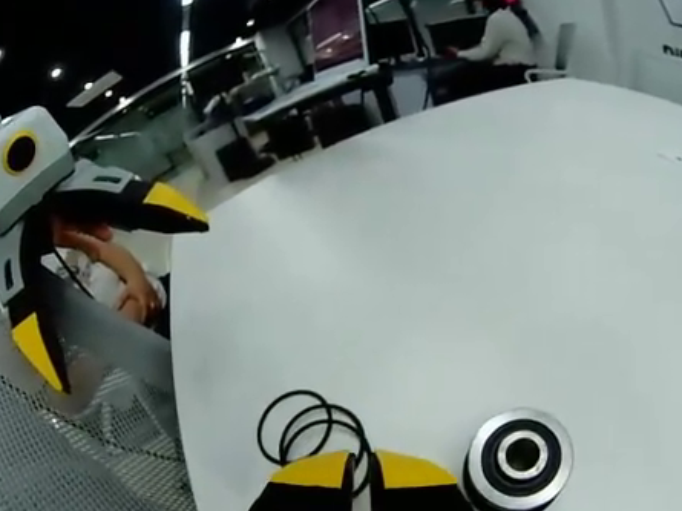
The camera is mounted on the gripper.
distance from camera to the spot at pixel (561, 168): 27.7 cm
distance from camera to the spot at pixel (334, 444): 13.5 cm
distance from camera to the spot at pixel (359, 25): 52.1 cm
